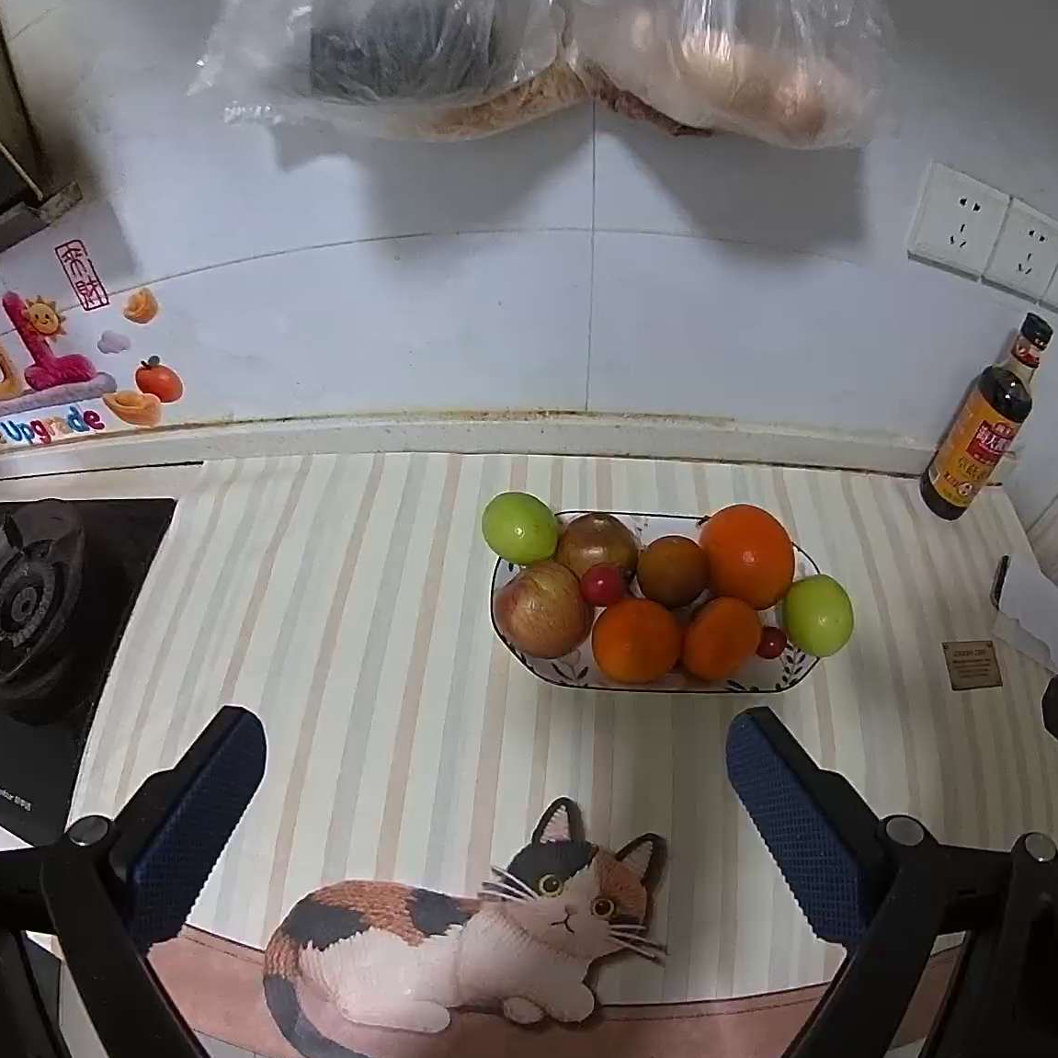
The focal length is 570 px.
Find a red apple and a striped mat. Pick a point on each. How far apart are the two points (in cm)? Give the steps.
Red apple: pixel (542, 608), depth ≈ 36.9 cm
Striped mat: pixel (343, 620), depth ≈ 45.1 cm
Offset across the image ≈ 15.8 cm
Depth offset = 45.1 − 36.9 = 8.2 cm
Straight-line distance = √(offset across the image² + depth offset²) = √(15.8² + 8.2²) = 17.8 cm
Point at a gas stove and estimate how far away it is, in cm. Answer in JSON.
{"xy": [17, 602], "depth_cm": 46.2}
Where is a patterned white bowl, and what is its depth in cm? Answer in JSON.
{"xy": [789, 677], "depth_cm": 36.7}
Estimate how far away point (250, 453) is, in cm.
57.0
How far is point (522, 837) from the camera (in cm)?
34.4
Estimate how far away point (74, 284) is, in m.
0.391
